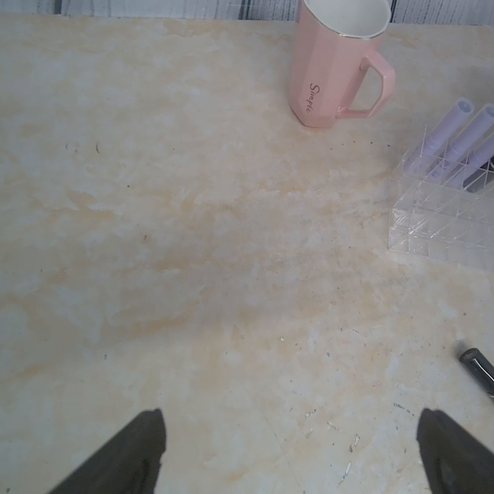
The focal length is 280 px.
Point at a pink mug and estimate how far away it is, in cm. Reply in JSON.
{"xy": [324, 31], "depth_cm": 23.3}
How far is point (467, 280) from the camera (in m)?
0.306
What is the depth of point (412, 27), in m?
0.433
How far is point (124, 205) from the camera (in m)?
0.264
